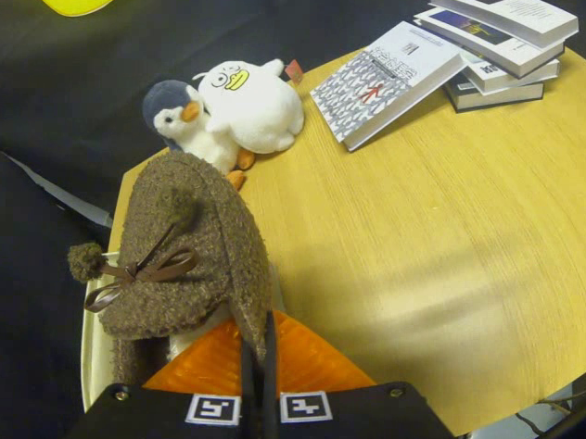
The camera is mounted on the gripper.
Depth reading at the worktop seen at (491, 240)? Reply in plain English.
12.2 in or so.

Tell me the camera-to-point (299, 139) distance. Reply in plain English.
Around 20.4 in.

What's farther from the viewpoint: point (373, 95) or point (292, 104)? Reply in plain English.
Point (292, 104), I'd say.

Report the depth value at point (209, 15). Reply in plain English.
That's 20.9 in.

